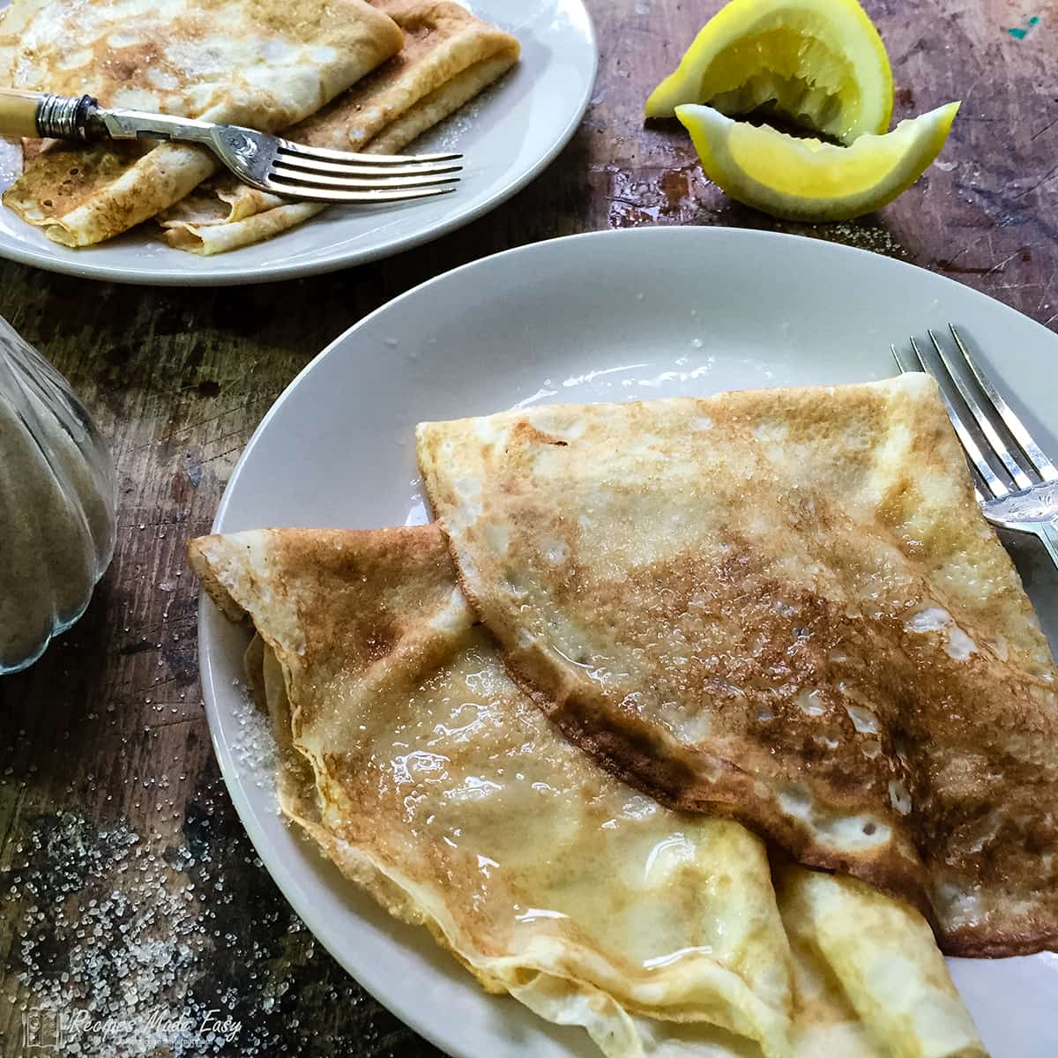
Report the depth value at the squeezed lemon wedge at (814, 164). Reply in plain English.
The camera is 0.391 m from the squeezed lemon wedge at (814, 164).
